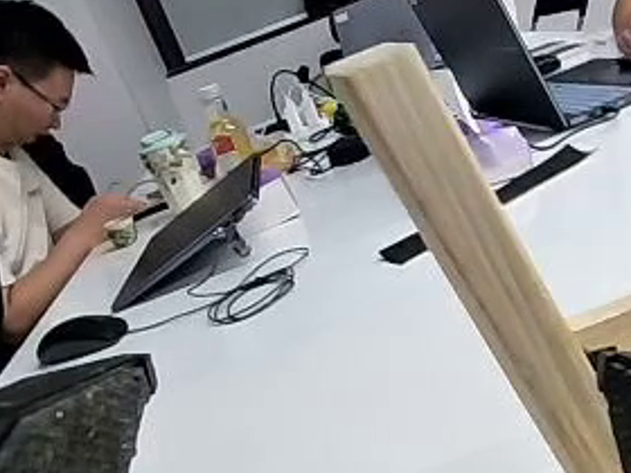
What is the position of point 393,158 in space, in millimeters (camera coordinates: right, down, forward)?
(17, -17, 151)

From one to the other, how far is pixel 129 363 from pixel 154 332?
2.229ft

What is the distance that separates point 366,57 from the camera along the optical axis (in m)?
0.150

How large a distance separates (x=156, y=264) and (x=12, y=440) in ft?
2.731

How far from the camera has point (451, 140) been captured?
150 millimetres

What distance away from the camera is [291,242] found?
2.864 ft

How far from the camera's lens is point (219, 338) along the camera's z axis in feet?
2.178

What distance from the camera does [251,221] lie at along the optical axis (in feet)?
3.348

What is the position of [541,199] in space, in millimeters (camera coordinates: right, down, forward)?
(233, -38, 700)

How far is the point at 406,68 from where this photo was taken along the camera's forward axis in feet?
0.486

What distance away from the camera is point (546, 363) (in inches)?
6.34

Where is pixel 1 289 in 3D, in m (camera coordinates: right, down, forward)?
(-0.510, 0.090, 1.141)

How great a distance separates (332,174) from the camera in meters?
1.151

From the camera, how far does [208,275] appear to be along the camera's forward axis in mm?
859
